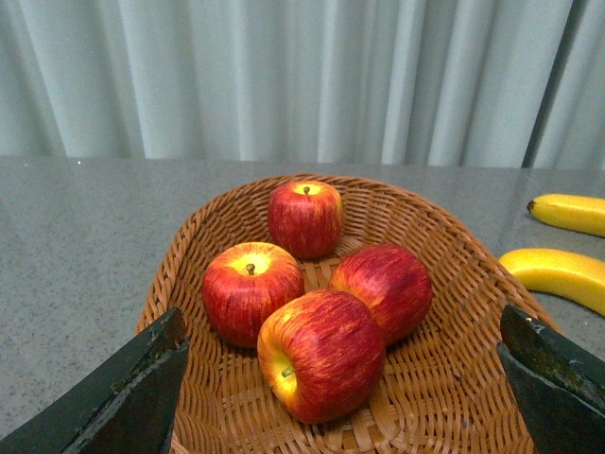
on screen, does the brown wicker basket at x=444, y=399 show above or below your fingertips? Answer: Below.
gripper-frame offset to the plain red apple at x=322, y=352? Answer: Right by 0.2 cm, down by 7.9 cm, forward by 5.8 cm.
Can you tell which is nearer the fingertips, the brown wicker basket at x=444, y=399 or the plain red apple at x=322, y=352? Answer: The plain red apple.
